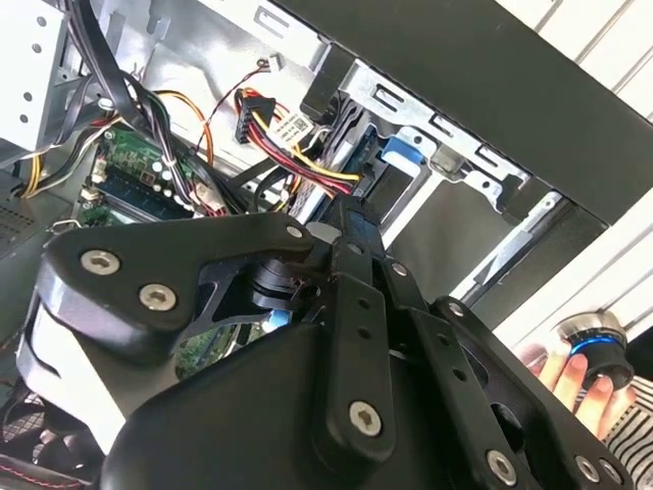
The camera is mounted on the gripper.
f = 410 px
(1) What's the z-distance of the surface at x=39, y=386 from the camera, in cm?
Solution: around 7.4 centimeters
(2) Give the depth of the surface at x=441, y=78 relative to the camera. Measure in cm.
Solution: around 13.6 centimeters
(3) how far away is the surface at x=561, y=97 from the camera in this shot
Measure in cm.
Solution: around 13.7 centimeters
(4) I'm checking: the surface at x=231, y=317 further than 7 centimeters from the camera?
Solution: yes
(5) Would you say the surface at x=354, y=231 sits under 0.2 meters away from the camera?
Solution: yes
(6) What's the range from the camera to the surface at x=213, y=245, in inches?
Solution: around 3.6 inches
